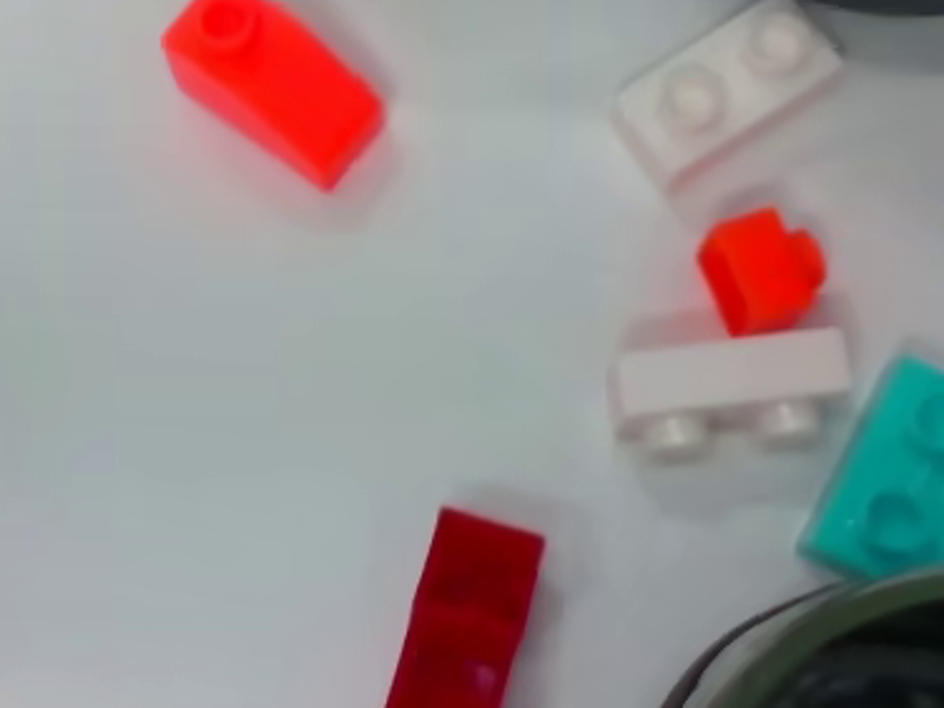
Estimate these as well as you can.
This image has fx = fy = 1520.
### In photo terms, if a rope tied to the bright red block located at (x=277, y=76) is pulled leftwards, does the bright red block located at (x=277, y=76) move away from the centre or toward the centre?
away from the centre

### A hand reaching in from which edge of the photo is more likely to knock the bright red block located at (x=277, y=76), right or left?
left

